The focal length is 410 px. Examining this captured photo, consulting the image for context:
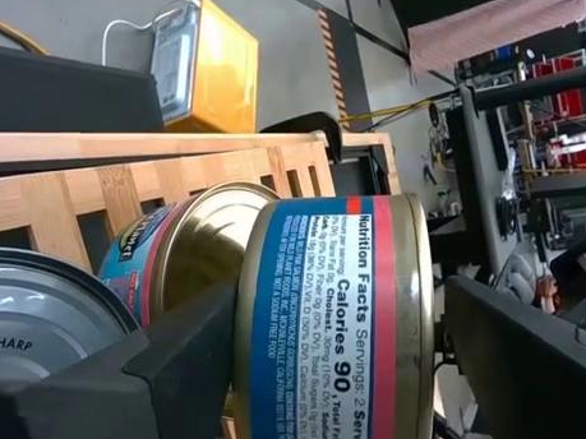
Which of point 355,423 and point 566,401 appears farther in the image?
point 355,423

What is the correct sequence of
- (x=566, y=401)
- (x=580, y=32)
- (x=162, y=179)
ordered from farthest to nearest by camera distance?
(x=580, y=32) > (x=162, y=179) > (x=566, y=401)

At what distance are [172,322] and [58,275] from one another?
1.93 inches

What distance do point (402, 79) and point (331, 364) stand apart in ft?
12.481

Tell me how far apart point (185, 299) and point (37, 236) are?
0.051m

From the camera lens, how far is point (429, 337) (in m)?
0.088

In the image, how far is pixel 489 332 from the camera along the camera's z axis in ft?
0.273

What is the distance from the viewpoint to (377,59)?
10.348 feet

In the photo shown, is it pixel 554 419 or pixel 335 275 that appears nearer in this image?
pixel 554 419

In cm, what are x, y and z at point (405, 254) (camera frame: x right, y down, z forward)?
(2.6, 0.8, 9.3)

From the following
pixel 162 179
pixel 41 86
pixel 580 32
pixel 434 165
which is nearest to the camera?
pixel 162 179

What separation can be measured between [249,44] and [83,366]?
1528 millimetres

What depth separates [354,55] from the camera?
9.294ft

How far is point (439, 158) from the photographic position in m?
3.810

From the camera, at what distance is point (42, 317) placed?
105mm

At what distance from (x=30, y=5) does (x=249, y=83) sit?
63.6cm

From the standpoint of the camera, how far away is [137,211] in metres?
0.165

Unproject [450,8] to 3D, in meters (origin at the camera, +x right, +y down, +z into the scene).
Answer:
(1.263, -1.699, 3.259)

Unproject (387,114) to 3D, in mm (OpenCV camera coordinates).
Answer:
(272, -302, 1178)

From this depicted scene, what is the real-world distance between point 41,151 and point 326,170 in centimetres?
20.0

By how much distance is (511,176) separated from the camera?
3.808 ft

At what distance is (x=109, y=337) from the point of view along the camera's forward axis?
0.116m

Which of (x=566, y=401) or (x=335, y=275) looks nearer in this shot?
(x=566, y=401)
